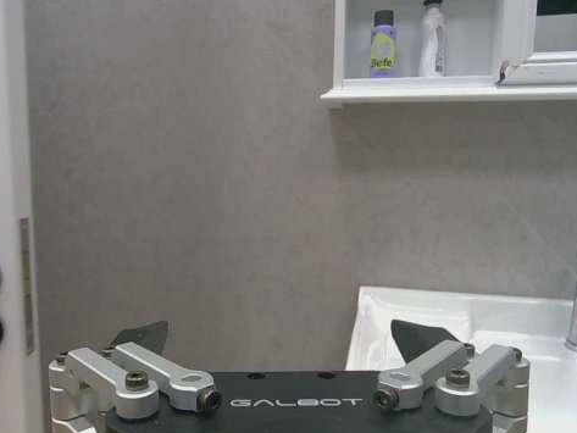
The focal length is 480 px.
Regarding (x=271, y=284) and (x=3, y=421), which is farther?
(x=271, y=284)

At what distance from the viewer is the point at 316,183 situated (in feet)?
2.804

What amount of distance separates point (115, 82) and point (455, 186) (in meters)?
0.655

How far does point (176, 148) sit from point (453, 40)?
516 millimetres

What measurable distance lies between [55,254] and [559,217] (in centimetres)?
93.8

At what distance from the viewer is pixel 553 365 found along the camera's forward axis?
0.768m

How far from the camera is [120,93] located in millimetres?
908

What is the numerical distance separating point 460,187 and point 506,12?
26.7cm

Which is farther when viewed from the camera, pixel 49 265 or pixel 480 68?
pixel 49 265

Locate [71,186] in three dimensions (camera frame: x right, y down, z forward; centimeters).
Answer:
(-44.3, -6.2, 94.7)

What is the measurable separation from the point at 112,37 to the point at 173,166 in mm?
278

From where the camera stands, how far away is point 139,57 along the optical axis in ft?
2.935

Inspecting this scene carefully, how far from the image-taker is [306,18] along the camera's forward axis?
0.831 meters

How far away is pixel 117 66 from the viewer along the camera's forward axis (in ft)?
2.966

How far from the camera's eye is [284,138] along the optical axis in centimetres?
85.8

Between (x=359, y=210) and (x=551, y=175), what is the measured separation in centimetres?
30.5

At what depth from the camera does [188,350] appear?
93.6cm

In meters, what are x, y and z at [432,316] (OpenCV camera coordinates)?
(0.244, 0.170, 0.827)

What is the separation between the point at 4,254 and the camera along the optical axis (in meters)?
0.475

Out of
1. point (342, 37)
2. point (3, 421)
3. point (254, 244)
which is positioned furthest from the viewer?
point (254, 244)

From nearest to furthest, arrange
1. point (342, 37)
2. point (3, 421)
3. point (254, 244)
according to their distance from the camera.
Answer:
1. point (3, 421)
2. point (342, 37)
3. point (254, 244)

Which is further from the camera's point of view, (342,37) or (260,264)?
(260,264)

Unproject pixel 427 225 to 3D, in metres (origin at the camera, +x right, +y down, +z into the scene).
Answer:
(0.234, 0.015, 0.824)
